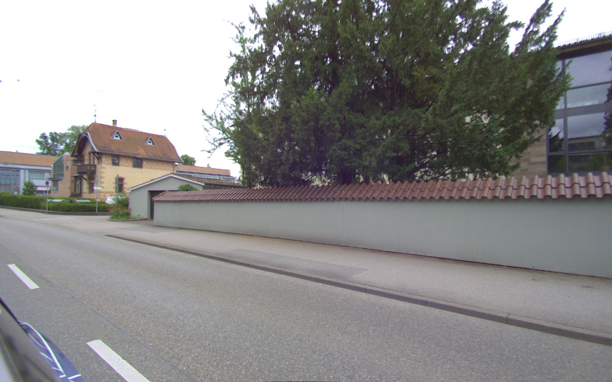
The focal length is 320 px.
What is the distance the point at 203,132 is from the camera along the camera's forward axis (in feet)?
72.9

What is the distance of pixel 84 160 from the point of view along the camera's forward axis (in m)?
43.7

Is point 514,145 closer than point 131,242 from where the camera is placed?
Yes

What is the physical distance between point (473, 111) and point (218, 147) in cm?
1748

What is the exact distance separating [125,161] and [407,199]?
4471 cm

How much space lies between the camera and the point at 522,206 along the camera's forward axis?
21.3 feet

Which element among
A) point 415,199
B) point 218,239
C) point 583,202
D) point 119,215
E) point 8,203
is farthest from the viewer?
point 8,203

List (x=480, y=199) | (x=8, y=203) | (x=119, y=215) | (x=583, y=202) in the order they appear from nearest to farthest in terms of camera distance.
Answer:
(x=583, y=202), (x=480, y=199), (x=119, y=215), (x=8, y=203)

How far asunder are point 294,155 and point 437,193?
16.2ft

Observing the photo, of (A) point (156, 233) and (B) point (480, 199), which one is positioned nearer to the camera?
(B) point (480, 199)

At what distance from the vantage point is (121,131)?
151 feet

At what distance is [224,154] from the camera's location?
87.4 feet

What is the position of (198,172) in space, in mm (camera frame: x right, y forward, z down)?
(-23130, 71414, -3748)

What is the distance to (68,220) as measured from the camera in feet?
78.3

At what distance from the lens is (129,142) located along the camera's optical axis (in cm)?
4590

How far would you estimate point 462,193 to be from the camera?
7378 mm

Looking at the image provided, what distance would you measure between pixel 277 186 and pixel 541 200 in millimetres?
9371

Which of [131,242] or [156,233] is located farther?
[156,233]

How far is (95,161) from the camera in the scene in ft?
138

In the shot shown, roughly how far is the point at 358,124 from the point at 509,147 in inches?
163

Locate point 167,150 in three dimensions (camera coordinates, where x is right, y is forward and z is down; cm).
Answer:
(-2120, 5056, -617)

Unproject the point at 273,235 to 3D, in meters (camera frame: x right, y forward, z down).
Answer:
(-0.95, 11.09, 1.54)

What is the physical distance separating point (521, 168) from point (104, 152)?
45.4 metres
